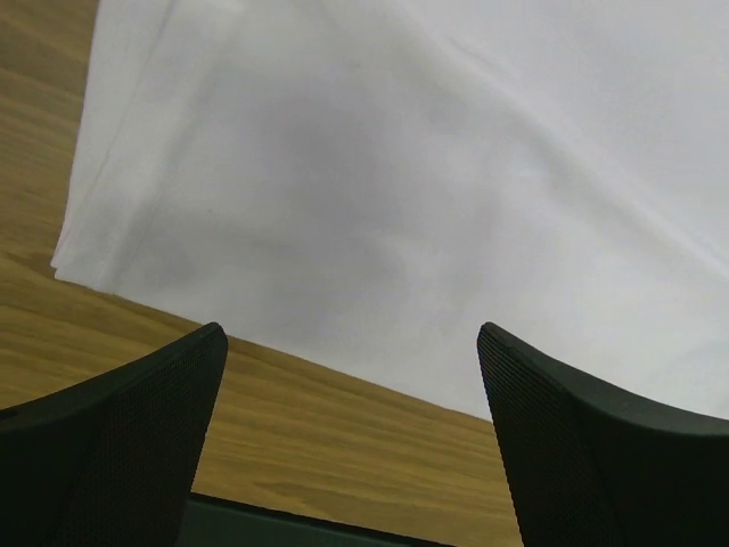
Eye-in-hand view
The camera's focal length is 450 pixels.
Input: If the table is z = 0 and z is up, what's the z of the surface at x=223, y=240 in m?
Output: 0.000 metres.
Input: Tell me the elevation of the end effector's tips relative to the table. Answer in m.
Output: 0.043 metres.
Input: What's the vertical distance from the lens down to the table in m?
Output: 0.167 metres.
